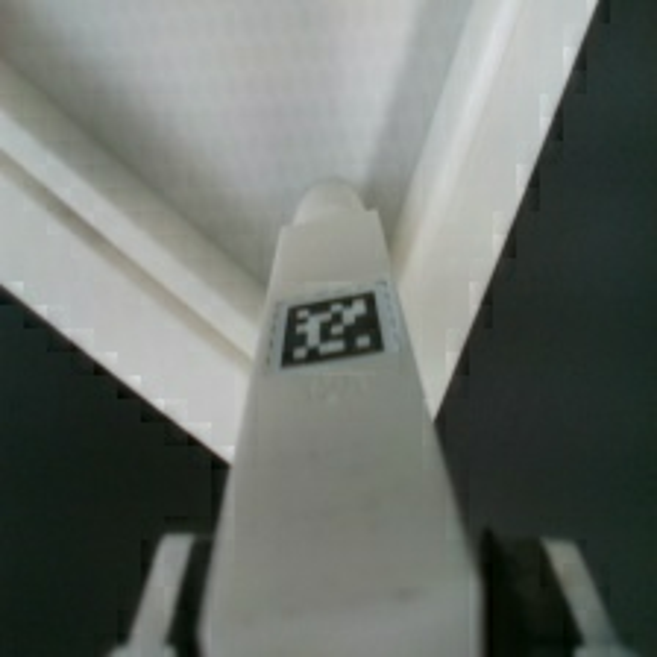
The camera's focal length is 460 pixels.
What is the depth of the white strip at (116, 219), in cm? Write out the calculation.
Physical size ~ 2.1 cm
Endpoints: (102, 237), (144, 188)
Size in pixels = sqrt((144 - 102)**2 + (237 - 188)**2) = 65 px
Depth = focal length * physical size / size in pixels = 460 * 2.1 / 65 = 14.9 cm
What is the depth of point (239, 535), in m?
0.062
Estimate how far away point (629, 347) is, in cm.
19.6
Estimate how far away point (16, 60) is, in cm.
16.1
